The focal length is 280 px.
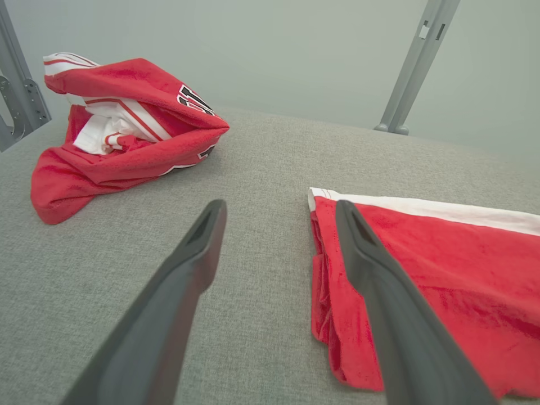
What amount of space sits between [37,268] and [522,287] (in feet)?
1.160

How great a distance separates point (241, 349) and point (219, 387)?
0.023 m

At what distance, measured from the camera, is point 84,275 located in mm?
188

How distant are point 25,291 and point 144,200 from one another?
0.335 ft

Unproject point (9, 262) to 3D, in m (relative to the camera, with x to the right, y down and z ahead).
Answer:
(-0.184, 0.043, 0.188)

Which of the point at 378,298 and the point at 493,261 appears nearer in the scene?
the point at 378,298

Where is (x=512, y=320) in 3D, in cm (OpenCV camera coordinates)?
(16.5, 8.1, 18.0)

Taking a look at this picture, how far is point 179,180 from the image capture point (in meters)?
0.264

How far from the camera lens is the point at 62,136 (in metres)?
0.308

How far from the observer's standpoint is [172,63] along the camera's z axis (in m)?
0.621

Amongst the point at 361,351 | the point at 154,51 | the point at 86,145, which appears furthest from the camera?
the point at 154,51

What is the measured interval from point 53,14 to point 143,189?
23.43 inches

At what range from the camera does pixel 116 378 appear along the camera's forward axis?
5.4 centimetres

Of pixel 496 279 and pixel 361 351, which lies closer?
pixel 361 351

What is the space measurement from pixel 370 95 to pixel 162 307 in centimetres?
71.6

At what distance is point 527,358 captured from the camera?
0.169m

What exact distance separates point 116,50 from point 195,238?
700mm

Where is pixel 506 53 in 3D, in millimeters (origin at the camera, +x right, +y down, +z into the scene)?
(541, -340, 585)

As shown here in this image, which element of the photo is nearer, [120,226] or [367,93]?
[120,226]

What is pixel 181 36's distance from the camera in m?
0.583

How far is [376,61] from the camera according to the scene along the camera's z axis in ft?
2.000

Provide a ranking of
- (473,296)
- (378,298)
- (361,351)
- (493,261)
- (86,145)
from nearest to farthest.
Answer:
1. (378,298)
2. (361,351)
3. (473,296)
4. (493,261)
5. (86,145)

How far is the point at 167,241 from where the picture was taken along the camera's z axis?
0.214 metres
